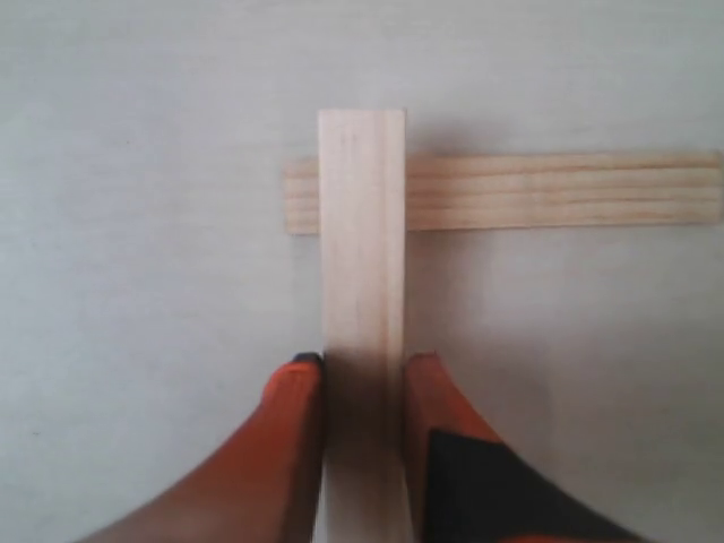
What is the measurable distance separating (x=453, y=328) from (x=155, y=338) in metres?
0.07

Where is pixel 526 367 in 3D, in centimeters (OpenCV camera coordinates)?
(4.1, 3.0, 13.8)

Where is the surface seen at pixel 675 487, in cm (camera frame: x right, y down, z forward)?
(7.9, 6.0, 14.0)

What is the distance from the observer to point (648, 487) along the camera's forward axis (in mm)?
140

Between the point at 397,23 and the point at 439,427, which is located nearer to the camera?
the point at 439,427

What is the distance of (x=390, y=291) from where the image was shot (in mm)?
106

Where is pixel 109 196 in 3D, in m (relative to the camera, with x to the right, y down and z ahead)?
(-0.058, -0.012, 0.130)

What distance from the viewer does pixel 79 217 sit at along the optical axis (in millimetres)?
129

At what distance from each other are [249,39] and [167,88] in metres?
0.02

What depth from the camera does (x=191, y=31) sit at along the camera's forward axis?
13.2 cm

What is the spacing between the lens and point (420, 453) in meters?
0.08

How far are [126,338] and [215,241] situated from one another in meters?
0.03

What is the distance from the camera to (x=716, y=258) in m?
0.14

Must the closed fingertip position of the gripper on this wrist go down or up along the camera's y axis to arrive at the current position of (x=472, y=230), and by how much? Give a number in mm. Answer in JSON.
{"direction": "up", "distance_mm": 36}

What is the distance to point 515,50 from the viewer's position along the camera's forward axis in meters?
0.14

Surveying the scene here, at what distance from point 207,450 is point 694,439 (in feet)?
0.39

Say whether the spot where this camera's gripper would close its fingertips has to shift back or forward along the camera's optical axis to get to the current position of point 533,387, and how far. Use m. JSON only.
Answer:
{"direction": "forward", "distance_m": 0.019}

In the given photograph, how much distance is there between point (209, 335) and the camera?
0.432 ft

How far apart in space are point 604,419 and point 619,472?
14mm

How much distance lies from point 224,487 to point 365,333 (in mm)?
45

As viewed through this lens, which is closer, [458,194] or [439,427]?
[439,427]

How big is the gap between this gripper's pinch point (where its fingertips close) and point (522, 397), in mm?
43

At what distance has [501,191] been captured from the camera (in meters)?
0.13

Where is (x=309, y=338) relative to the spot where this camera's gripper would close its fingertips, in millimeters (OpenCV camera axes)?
(-14, -10, 14)
